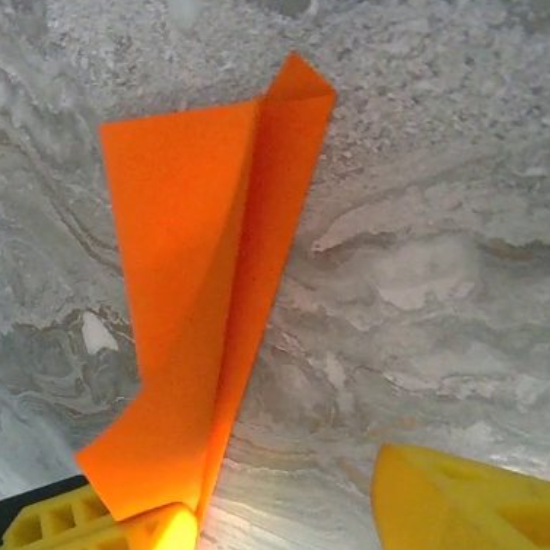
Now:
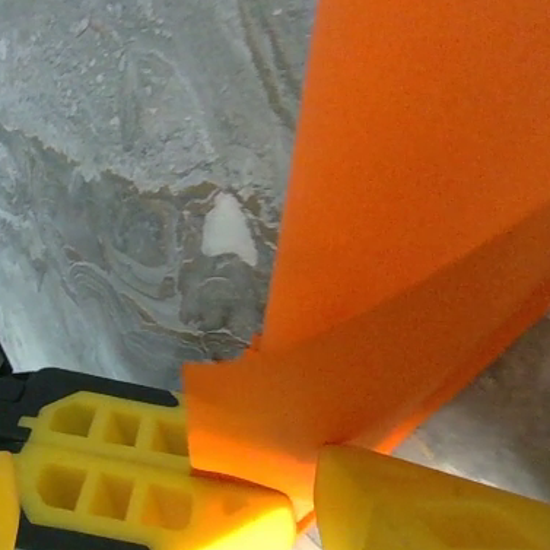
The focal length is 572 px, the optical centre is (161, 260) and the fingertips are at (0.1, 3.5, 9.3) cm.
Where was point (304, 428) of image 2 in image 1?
[168, 451]
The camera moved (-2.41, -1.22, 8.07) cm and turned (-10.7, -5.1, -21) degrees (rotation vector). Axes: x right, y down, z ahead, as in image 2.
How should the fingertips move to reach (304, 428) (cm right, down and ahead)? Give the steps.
In image 1: (168, 451)
Lens distortion: small
With the camera's turn undone = (168, 451) rotated by (10.7, 5.1, 21) degrees = (169, 340)
Parallax in x = 169 − 304 = -135 px
Pixels from centre = 169 − 161 = 8 px
Depth = (focal length × move right − pixels from centre × move ahead) / parallax = (572 × (-2.41) − 8 × 8.07) / (-135) = (-1378.52 − 64.56) / (-135) = -1443.08 / (-135) = 10.7 cm
Right of the camera = (x − centre x) × depth / focal length = (304 − 161) × 10.7 / 572 = 2.7 cm
Down from the camera = (y − centre y) × depth / focal length = (428 − 260) × 10.7 / 572 = 3.1 cm
Offset = (right, down, depth) − fingertips = (2.7, 3.1, 10.7) − (0.1, 3.5, 9.3) = (2.6, -0.4, 1.4) cm
Between the fingers? maybe
